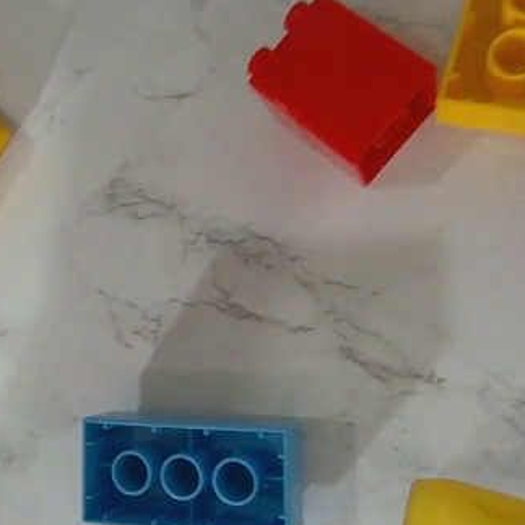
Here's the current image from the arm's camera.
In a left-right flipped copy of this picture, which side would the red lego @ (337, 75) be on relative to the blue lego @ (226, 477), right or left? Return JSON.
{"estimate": "left"}
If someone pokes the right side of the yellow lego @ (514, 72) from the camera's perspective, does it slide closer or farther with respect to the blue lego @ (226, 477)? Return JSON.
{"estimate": "closer"}
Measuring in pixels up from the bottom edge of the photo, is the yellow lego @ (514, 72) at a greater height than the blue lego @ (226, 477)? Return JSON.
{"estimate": "yes"}
